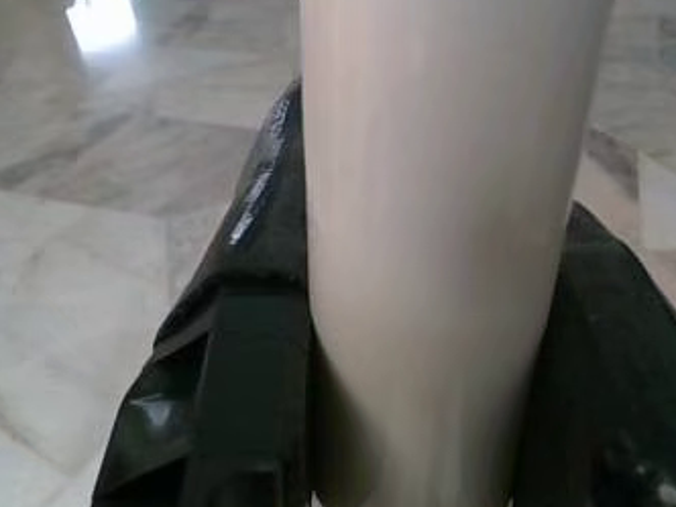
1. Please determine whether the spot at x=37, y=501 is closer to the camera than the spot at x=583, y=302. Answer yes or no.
no
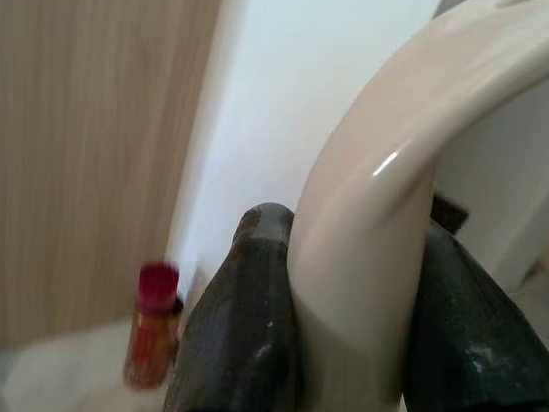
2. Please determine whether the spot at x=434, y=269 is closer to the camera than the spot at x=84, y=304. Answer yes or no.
yes
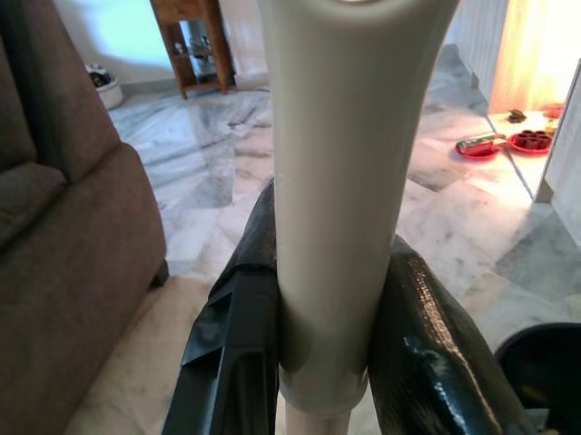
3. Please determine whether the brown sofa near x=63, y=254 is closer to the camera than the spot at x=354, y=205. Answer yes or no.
no
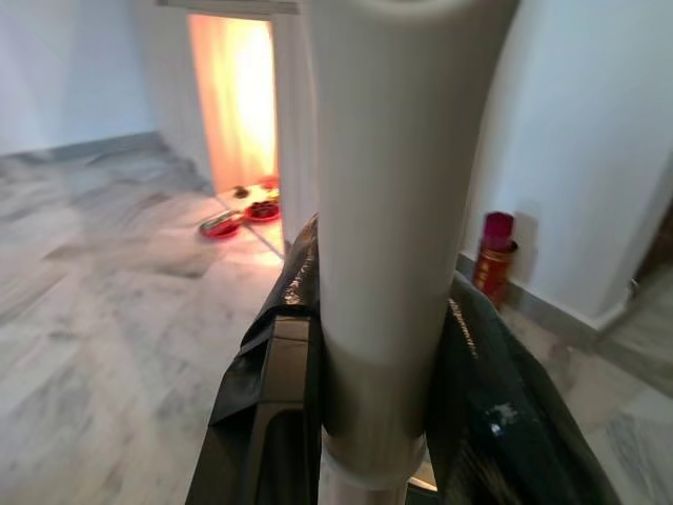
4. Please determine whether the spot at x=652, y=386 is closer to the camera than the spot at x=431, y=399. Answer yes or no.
no
